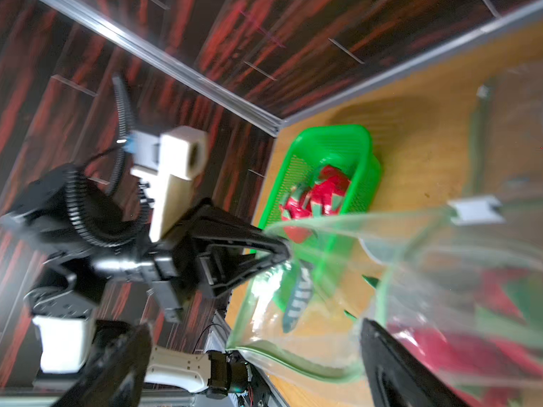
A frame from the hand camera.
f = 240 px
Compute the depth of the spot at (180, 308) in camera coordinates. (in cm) 18.2 centimetres
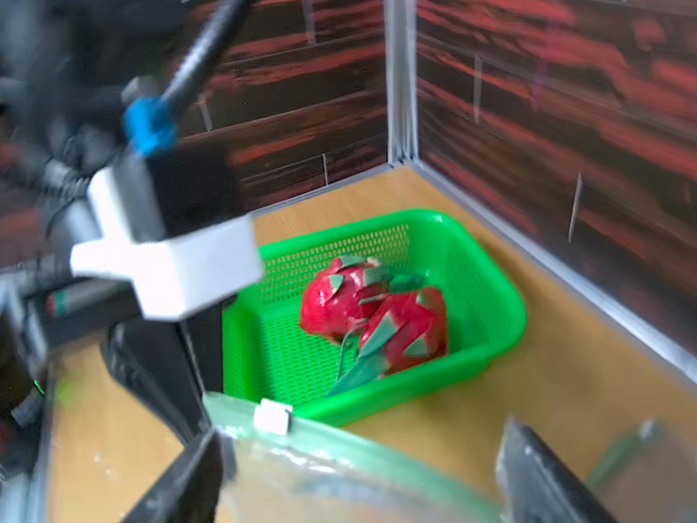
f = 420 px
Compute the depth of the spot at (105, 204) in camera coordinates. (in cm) 14.4 centimetres
